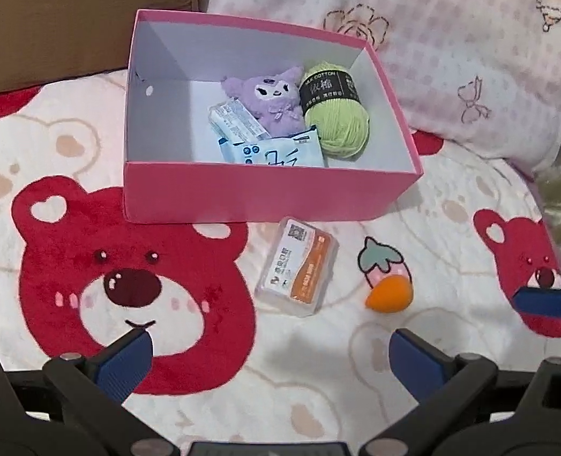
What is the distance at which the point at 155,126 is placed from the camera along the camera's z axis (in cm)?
43.5

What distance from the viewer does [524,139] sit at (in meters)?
0.566

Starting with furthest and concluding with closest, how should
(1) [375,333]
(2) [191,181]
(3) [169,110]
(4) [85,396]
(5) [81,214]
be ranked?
1. (3) [169,110]
2. (1) [375,333]
3. (5) [81,214]
4. (2) [191,181]
5. (4) [85,396]

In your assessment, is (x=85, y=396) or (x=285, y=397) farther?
(x=285, y=397)

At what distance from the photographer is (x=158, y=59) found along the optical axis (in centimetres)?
43.3

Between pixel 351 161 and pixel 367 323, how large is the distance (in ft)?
0.675

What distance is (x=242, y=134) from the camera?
1.442 feet

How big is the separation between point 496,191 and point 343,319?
1.207 ft

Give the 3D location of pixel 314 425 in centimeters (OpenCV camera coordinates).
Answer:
(3.3, 18.3, 33.9)

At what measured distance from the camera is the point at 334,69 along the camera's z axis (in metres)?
0.456

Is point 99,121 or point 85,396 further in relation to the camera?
point 99,121

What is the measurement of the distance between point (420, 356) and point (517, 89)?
589mm

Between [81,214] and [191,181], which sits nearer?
[191,181]

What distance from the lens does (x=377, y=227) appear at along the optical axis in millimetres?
471

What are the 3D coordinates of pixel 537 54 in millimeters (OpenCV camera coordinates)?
(400, -271, 484)

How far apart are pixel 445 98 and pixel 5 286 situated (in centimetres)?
59.8

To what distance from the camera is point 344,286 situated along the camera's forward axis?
423 mm

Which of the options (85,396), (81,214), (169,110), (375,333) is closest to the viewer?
(85,396)

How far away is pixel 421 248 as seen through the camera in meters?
0.477

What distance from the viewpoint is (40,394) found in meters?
0.080

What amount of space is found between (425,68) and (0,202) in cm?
55.7

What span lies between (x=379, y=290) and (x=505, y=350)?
0.687 ft

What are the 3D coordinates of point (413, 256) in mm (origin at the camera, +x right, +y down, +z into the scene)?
(161, 34, 467)
